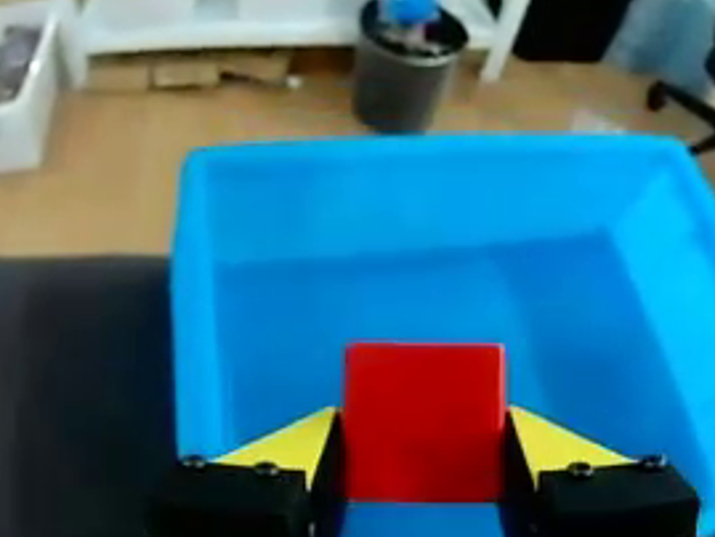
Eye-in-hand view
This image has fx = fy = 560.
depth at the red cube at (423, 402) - 113 mm.
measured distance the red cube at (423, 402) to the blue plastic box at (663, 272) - 199 mm.
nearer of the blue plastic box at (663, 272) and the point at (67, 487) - The point at (67, 487).
